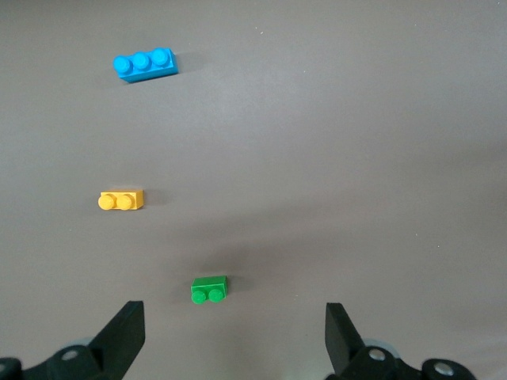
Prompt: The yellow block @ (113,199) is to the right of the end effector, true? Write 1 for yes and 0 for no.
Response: 0

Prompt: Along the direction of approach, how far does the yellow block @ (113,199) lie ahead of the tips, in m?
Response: The yellow block @ (113,199): 0.370 meters.

